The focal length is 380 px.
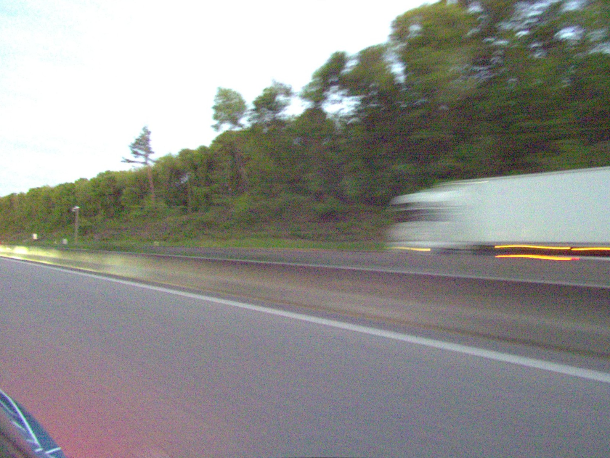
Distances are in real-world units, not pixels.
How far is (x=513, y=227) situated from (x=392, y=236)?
18.4 metres

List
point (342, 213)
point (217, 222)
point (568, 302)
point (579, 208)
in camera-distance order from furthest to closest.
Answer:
point (217, 222) → point (342, 213) → point (579, 208) → point (568, 302)

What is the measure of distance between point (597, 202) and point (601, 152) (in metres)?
21.9

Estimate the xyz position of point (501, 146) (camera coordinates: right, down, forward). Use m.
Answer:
(17.77, -7.27, 33.56)

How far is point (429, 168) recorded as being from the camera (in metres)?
38.1

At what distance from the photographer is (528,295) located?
16.2 feet

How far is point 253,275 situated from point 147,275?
540 cm

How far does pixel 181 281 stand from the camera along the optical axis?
1098cm

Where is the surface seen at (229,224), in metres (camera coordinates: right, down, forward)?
(-10.87, -0.63, 55.82)

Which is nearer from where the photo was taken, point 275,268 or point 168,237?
point 275,268

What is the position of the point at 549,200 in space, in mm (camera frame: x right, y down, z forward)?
(9582, -1064, 14460)

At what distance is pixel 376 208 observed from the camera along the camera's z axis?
39399mm

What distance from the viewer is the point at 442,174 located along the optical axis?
124ft

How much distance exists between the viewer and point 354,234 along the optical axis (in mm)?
37444

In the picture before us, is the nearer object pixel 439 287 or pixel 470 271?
pixel 439 287

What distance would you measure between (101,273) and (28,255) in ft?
42.5

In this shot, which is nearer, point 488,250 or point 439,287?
point 439,287

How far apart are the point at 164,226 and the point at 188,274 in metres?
66.3

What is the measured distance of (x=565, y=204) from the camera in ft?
46.1

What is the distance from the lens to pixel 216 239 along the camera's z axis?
51892 mm

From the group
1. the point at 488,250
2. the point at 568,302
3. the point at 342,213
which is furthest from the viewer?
the point at 342,213

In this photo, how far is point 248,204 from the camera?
50.7m

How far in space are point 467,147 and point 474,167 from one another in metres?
2.73
